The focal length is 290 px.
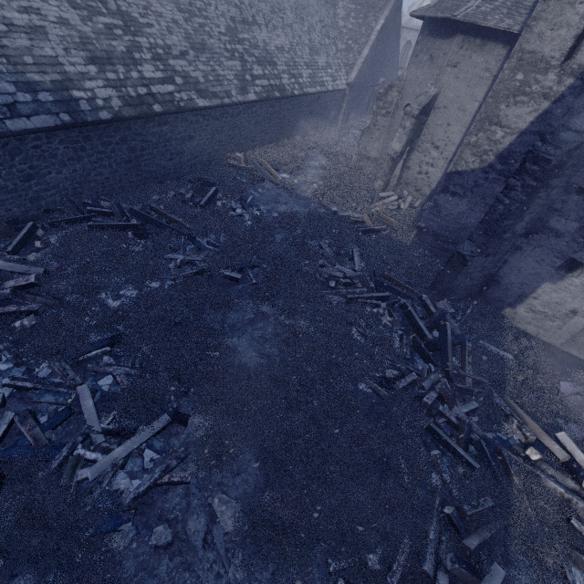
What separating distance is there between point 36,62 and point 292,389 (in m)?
11.4

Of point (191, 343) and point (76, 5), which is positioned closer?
point (191, 343)

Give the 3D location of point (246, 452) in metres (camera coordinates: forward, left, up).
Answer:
(5.70, 0.88, -3.13)

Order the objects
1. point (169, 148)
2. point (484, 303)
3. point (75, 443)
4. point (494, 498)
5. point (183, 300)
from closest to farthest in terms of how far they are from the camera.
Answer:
point (75, 443) < point (494, 498) < point (183, 300) < point (484, 303) < point (169, 148)

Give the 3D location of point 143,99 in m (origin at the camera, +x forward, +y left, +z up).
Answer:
(10.29, 5.22, 6.77)

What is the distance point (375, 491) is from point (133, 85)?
13.8 meters

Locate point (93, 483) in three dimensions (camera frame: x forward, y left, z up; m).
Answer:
(4.82, 3.28, -3.16)

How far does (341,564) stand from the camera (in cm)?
467

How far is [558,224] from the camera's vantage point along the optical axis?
26.1 ft

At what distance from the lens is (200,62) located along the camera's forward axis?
12570mm

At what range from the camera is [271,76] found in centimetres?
1596

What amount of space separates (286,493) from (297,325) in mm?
4016

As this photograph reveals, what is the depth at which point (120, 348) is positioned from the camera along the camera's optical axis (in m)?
6.68

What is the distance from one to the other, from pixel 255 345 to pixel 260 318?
92 cm

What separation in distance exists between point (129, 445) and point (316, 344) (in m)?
4.45

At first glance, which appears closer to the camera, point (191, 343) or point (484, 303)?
point (191, 343)

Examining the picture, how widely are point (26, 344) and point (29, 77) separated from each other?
736 cm

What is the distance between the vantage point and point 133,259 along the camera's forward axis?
27.7ft

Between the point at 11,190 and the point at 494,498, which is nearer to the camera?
the point at 494,498

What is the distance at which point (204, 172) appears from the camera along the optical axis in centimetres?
1331

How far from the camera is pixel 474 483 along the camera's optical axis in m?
5.86

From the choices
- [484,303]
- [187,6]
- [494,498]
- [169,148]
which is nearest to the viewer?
[494,498]

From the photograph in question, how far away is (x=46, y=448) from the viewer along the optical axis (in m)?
5.07
